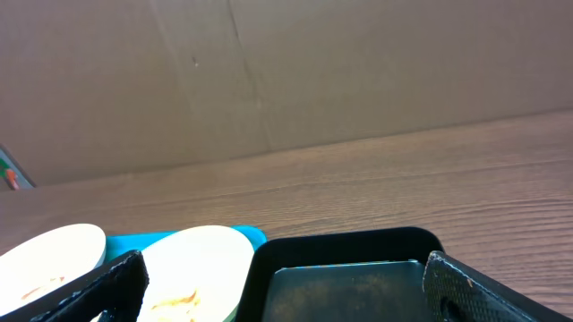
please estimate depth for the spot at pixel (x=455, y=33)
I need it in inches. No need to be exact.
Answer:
20 in
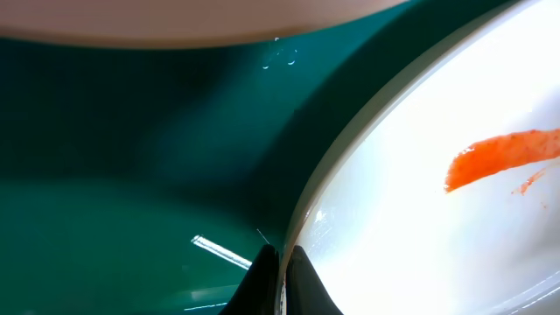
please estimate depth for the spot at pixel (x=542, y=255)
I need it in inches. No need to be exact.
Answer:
6 in
